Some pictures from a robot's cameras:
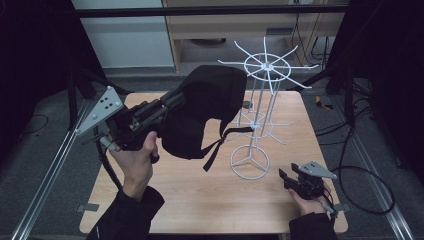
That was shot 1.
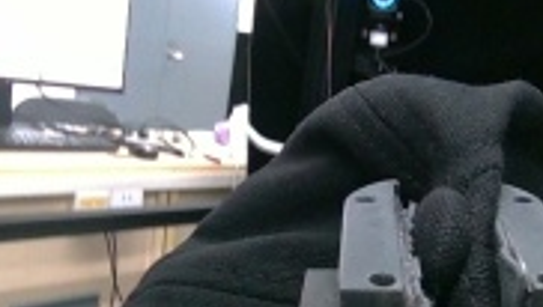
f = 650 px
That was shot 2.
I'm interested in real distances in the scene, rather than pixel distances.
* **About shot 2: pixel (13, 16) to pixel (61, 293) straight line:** 2.4 feet
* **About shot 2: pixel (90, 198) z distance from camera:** 5.1 feet
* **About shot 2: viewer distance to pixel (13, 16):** 5.9 feet
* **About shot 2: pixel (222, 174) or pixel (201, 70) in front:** pixel (222, 174)
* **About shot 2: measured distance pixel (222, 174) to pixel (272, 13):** 1.5 feet
